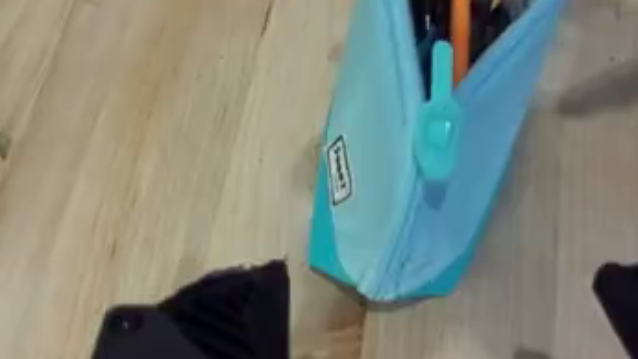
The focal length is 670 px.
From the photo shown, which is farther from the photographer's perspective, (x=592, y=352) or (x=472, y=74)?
(x=592, y=352)

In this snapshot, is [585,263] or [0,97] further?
[0,97]

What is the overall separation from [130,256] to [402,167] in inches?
6.82

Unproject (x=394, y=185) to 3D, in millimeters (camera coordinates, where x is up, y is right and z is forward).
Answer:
(-3, 32, 286)

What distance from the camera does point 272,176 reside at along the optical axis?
38.5 centimetres

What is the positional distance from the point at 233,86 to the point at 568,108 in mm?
195

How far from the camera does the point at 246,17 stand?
1.448ft

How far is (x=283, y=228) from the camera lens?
1.213 feet

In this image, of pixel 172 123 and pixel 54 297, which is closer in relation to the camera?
pixel 54 297

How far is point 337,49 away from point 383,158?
142 mm

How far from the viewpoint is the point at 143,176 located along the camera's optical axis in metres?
0.394

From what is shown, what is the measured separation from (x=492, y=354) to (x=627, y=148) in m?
0.136

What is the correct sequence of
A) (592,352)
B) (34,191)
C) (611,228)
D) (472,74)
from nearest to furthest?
(472,74)
(592,352)
(611,228)
(34,191)

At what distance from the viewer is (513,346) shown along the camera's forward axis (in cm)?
32.7

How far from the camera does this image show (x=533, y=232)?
353mm

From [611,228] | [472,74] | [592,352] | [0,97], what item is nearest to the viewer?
[472,74]

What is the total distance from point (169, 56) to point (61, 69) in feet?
0.236

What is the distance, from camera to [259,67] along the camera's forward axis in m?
0.422

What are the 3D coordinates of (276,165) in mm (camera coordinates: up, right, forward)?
(8, -25, 388)

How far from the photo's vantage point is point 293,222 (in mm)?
370

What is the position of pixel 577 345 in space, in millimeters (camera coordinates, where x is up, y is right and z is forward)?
(-80, 124, 324)

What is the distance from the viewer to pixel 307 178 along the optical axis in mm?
382

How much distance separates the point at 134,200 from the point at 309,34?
15.0cm
